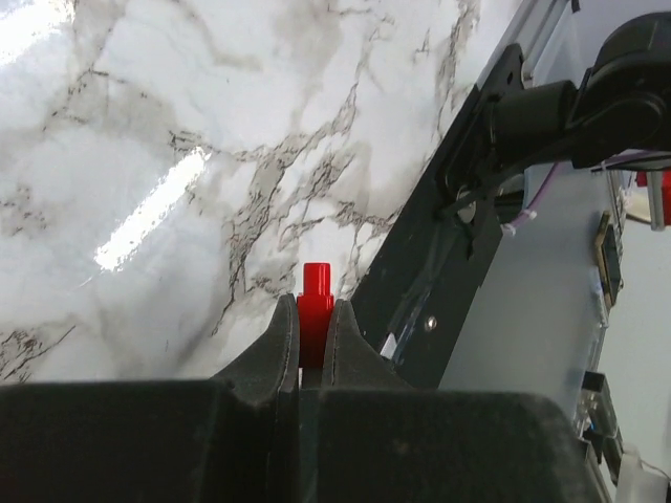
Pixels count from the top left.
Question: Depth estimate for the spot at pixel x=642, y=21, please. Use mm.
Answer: approximately 269 mm

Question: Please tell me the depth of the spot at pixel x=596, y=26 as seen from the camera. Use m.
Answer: approximately 0.523 m

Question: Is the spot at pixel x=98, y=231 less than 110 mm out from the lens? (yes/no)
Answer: no

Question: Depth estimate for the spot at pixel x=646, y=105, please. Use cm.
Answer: approximately 24.2 cm

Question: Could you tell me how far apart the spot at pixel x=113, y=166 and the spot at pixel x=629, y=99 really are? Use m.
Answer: approximately 0.283 m

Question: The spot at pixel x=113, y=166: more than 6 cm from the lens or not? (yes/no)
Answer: yes

